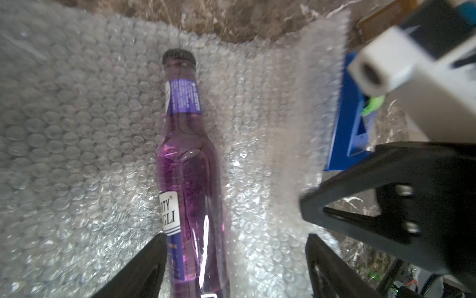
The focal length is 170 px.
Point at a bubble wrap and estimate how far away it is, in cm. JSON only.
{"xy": [76, 134], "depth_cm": 13.6}
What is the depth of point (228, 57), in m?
0.201
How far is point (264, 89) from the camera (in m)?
0.224
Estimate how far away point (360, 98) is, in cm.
21.2
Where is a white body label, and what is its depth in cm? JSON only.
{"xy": [169, 212], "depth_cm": 12.6}
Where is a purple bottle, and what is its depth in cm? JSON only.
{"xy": [190, 180], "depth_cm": 13.0}
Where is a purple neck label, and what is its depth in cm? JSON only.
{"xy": [184, 96], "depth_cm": 13.9}
